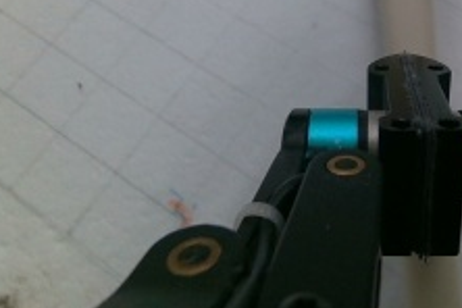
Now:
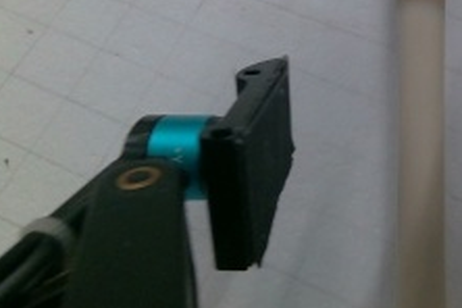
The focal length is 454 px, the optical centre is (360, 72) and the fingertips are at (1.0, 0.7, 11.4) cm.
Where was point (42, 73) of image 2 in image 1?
[121, 2]
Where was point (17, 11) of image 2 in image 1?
out of view
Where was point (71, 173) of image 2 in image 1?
[141, 107]
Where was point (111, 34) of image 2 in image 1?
out of view
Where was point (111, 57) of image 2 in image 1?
out of view
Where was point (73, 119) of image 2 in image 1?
[148, 53]
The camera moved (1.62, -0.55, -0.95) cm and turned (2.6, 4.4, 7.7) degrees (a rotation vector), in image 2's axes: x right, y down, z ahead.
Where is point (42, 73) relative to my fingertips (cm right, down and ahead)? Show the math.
In image 1: (121, 2)
Lens distortion: small
With the camera's turn undone = (121, 2) rotated by (-2.6, -4.4, -7.7) degrees = (70, 57)
Disparity in x = 70 - 42 = 28 px
Pixels from centre = 70 - 360 = -290 px
Depth = (focal length × move right - pixels from centre × move ahead) / disparity = (454 × 1.62 - (-290) × (-0.95)) / 28 = (735.48 - 275.5) / 28 = 459.98 / 28 = 16.4 cm
Right of the camera = (x - centre x) × depth / focal length = (42 - 360) × 16.4 / 454 = -11.5 cm
Down from the camera = (y - centre y) × depth / focal length = (73 - 72) × 16.4 / 454 = 0.0 cm
Offset = (right, down, depth) - fingertips = (-11.5, 0.0, 16.4) - (1.0, 0.7, 11.4) = (-12.5, -0.7, 5.0) cm
If I closed now, would that point be between the fingertips? no
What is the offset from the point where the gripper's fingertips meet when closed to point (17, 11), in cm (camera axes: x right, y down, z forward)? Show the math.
In image 1: out of view, so can't triangulate
Estimated depth ≈ 16.7 cm
Right of the camera ≈ -12.8 cm
Down from the camera ≈ -2.3 cm
Offset = (right, down, depth) - fingertips = (-12.8, -2.3, 16.7) - (1.0, 0.7, 11.4) = (-13.8, -3.0, 5.3) cm
If I closed now, would that point be between the fingertips? no
